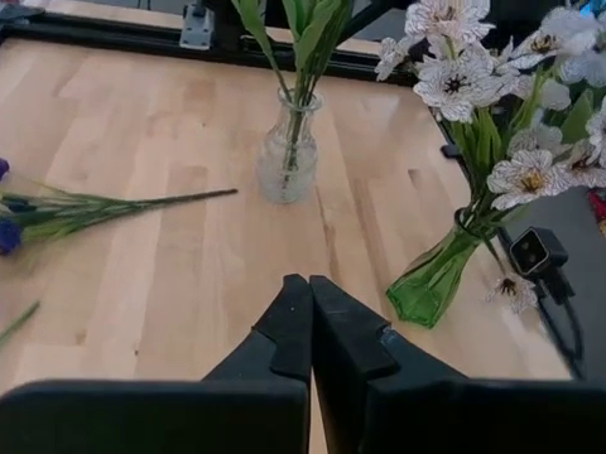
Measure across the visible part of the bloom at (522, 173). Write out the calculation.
Physical size ~ 3.0 cm
Edges: (516, 153), (530, 201)
Size in pixels = sqrt((530 - 516)**2 + (201 - 153)**2) = 50 px
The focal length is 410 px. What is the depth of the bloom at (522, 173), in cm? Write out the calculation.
Depth = focal length * physical size / size in pixels = 410 * 3.0 / 50 = 24.6 cm
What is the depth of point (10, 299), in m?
0.37
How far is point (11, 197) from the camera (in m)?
0.42
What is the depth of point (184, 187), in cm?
49.8
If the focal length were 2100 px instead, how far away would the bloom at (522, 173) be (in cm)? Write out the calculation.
Depth = focal length * physical size / size in pixels = 2100 * 3.0 / 50 = 126.0 cm
